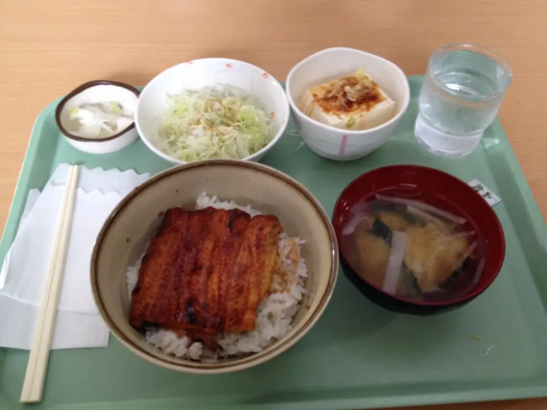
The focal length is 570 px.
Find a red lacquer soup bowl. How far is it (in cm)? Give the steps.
Position in the image: (431, 213)
Endpoints: (335, 209), (499, 267)
Apparent span = sqrt((499 - 335)^2 + (267 - 209)^2) = 174 px
True span: about 12.3 cm
Distance from the camera = focal length * true span / apparent span = 570 * 12.3 / 174 = 40.3 cm
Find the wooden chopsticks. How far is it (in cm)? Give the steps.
Position in the image: (51, 295)
Endpoints: (31, 401), (75, 165)
Apparent span = sqrt((75 - 31)^2 + (401 - 165)^2) = 240 px
True span: about 16.2 cm
Distance from the camera = focal length * true span / apparent span = 570 * 16.2 / 240 = 38.5 cm
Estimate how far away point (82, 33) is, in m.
0.567
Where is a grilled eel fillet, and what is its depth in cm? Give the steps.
Position in the image: (205, 272)
Endpoints: (130, 323), (278, 222)
Apparent span = sqrt((278 - 130)^2 + (323 - 222)^2) = 179 px
True span: about 11.5 cm
Distance from the camera = focal length * true span / apparent span = 570 * 11.5 / 179 = 36.6 cm
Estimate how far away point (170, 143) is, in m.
0.465
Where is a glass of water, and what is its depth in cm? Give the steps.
Position in the image: (460, 98)
Endpoints: (435, 153), (482, 47)
Apparent span = sqrt((482 - 435)^2 + (153 - 47)^2) = 116 px
True span: about 9.6 cm
Distance from the camera = focal length * true span / apparent span = 570 * 9.6 / 116 = 47.2 cm
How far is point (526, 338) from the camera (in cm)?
37.9
